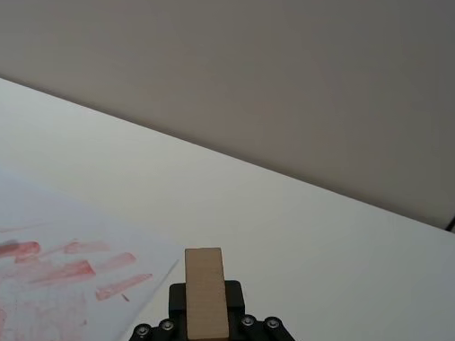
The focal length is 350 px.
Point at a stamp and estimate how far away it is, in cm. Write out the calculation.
Location: (205, 302)
Edge pixels: (185, 305), (226, 303)
Size in pixels = sqrt((226 - 185)^2 + (305 - 303)^2) = 41 px
Actual size ≈ 1.7 cm
Depth = focal length * actual size / size in pixels = 350 * 1.7 / 41 = 14.5 cm
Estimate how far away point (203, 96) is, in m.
0.383
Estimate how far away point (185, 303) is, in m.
0.153
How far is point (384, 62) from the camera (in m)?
0.282
